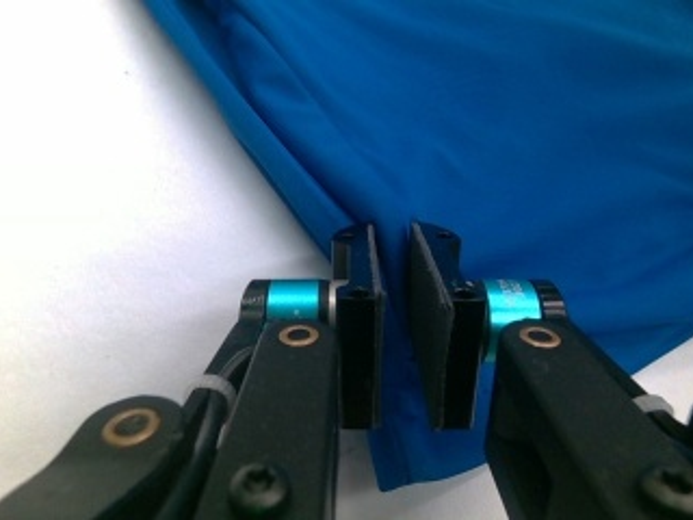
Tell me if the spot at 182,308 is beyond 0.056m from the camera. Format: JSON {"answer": true}
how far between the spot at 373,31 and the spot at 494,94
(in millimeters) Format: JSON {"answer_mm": 44}
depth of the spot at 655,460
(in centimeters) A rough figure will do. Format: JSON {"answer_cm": 5}
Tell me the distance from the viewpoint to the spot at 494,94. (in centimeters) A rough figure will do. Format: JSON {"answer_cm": 15}
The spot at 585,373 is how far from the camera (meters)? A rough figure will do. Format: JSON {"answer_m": 0.06}
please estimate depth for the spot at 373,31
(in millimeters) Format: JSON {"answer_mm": 147}
